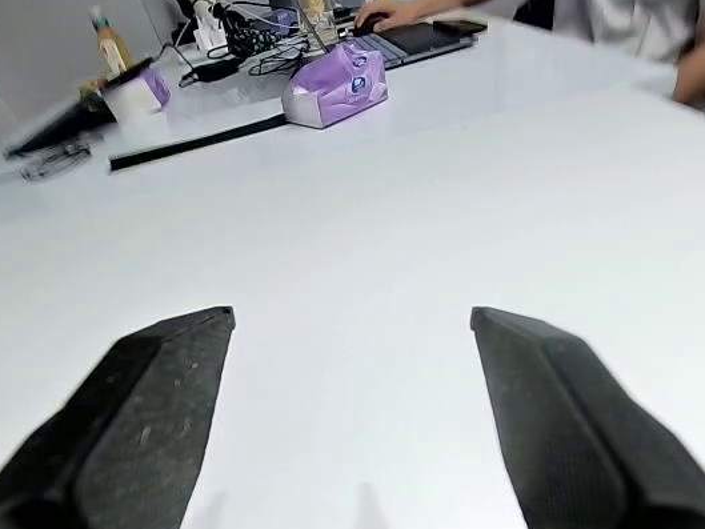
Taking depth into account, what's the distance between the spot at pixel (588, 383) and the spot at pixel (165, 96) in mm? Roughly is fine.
937 mm
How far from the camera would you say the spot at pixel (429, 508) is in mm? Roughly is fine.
145 mm
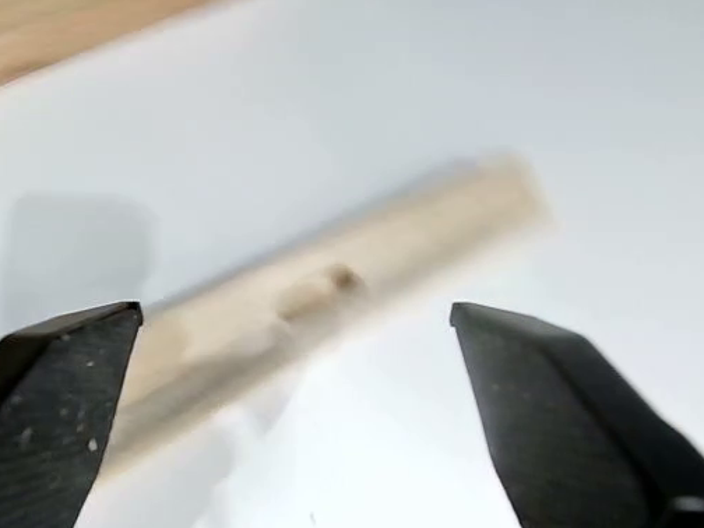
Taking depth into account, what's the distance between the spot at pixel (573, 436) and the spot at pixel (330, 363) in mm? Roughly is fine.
90 mm
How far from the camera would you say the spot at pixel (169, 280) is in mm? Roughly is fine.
138 mm
